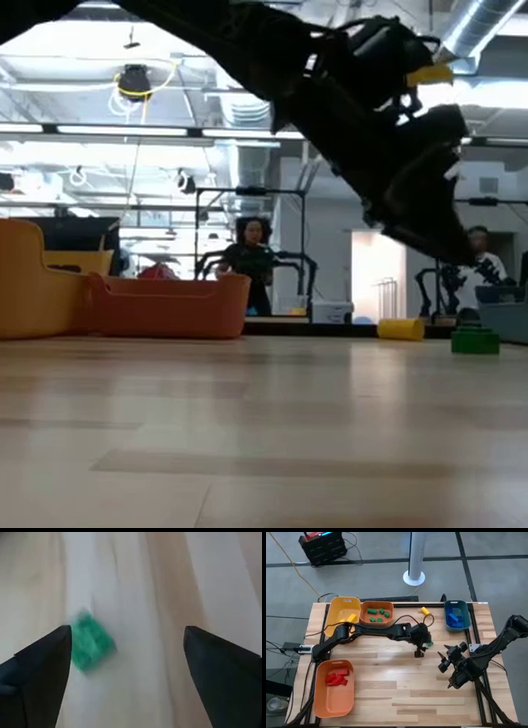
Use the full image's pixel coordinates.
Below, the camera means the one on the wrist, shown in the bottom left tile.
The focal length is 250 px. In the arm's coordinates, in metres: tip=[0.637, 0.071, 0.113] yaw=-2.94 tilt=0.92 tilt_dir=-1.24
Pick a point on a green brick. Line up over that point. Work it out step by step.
Green brick: at (90, 641)
Going straight down, the gripper lands at: (138, 679)
Error right in the picture ≈ -0.031 m
Error up in the picture ≈ 0.021 m
Picture right, in the arm's axes = (cos(yaw), sin(yaw)) = (cos(-2.94), sin(-2.94)) = (-0.980, -0.200)
Picture up, in the arm's axes = (-sin(yaw), cos(yaw)) = (0.200, -0.980)
Move = error right × picture right + error up × picture up = -0.031 × (-0.980, -0.200) + 0.021 × (0.200, -0.980) = (0.035, -0.014) m
Goal = tip + move = (0.637, 0.071) + (0.035, -0.014) = (0.672, 0.057) m
Distance to move = √(0.035² + (-0.014)²) = 0.038 m
Lined up to begin with (within 0.02 m)? 0.038 ≥ 0.02, so no
